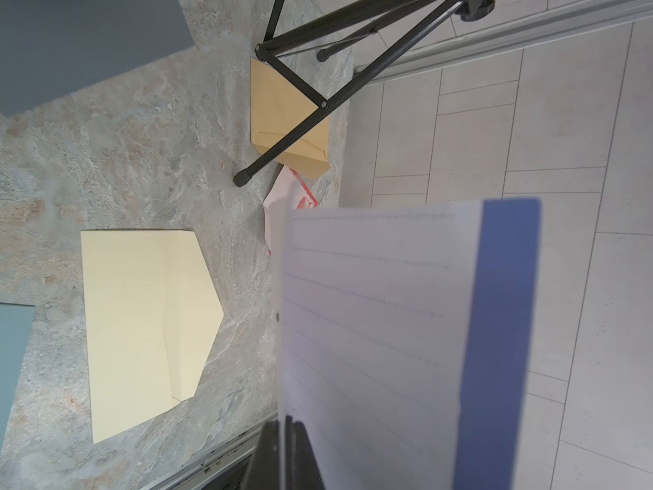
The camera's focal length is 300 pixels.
Input: I'm curious how wide the cream envelope at x=153, y=307 is. Report lengths in cm. Format: JSON
Output: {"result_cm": 16.7}
